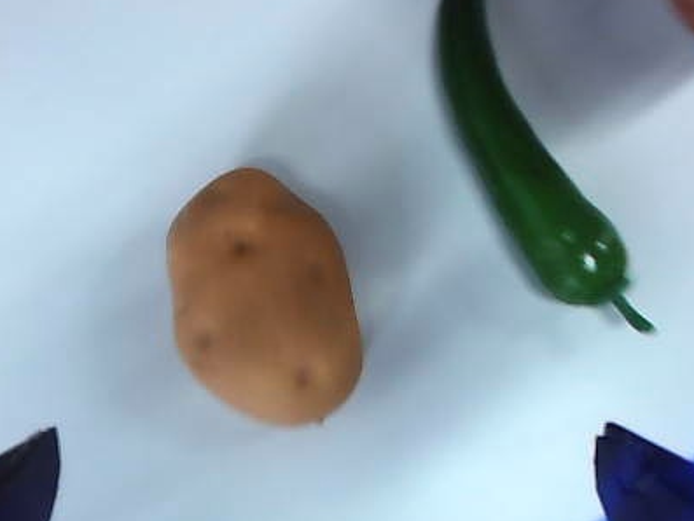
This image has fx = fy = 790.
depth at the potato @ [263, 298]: 0.249 m
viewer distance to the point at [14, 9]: 0.343 m
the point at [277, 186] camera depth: 0.280 m
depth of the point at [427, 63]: 0.319 m
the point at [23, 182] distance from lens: 0.332 m
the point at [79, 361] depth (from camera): 0.320 m
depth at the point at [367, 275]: 0.312 m
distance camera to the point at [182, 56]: 0.331 m
